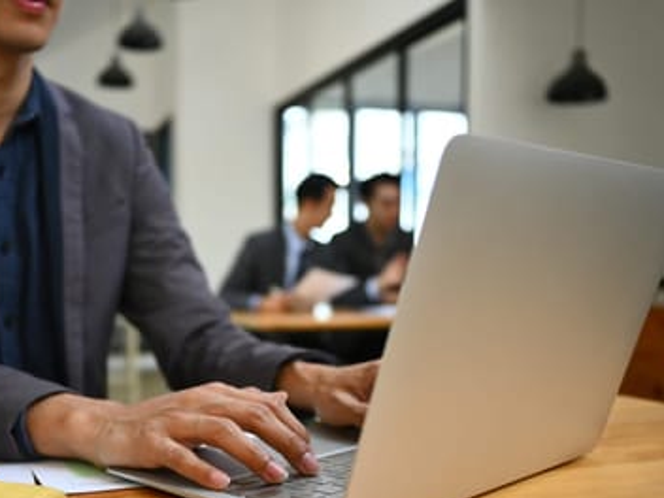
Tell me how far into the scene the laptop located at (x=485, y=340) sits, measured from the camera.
Its depth is about 70 centimetres.
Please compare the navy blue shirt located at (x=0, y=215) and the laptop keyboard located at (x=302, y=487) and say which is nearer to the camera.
Closer: the laptop keyboard
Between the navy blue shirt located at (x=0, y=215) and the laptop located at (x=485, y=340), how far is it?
Around 66 centimetres, point to point.
